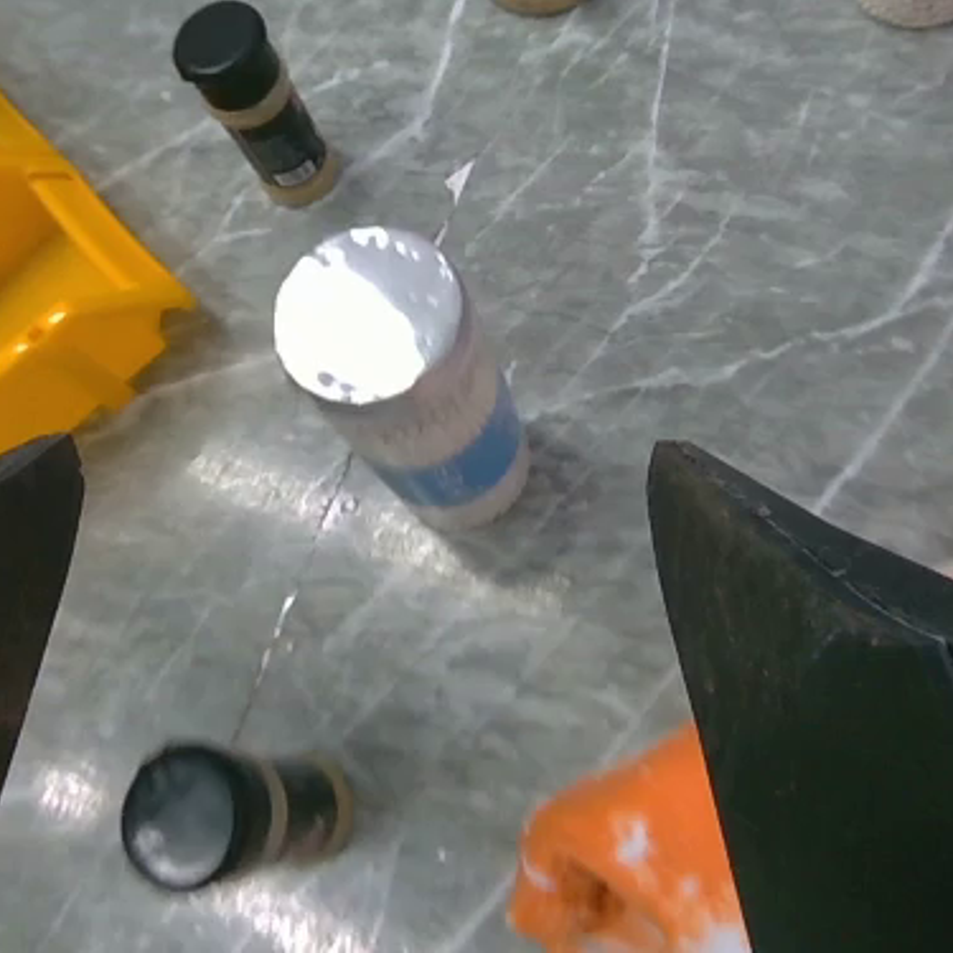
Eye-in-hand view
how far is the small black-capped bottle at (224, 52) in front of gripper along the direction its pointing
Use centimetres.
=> 26.3 cm
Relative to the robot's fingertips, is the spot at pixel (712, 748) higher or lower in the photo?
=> Lower
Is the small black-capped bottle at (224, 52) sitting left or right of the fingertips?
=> Left
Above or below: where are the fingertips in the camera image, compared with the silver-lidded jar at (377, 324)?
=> Below
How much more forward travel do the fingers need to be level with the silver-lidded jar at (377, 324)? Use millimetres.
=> 103 mm
